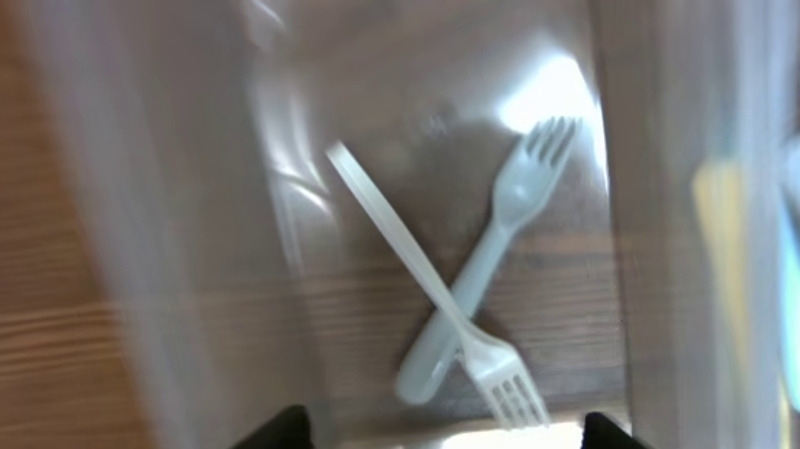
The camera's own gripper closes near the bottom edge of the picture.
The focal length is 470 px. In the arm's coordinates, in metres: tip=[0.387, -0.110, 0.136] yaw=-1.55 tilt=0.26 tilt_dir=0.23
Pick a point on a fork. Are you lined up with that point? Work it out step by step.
Fork: pixel (493, 362)
Where the gripper would land: (462, 272)
Offset right in the picture ≈ 0.017 m
Offset up in the picture ≈ -0.048 m
Picture right, in the arm's axes = (cos(yaw), sin(yaw)) = (cos(-1.55), sin(-1.55)) = (0.021, -1.000)
Picture up, in the arm's axes = (-sin(yaw), cos(yaw)) = (1.000, 0.021)
Move = offset right * picture right + offset up * picture up = 0.017 * (0.021, -1.000) + (-0.048) * (1.000, 0.021) = (-0.048, -0.018) m
Goal = tip + move = (0.387, -0.110) + (-0.048, -0.018) = (0.339, -0.128) m
Length of the move = sqrt((-0.048)^2 + (-0.018)^2) = 0.051 m
Lined up (within 0.02 m)? 0.051 >= 0.02, so no
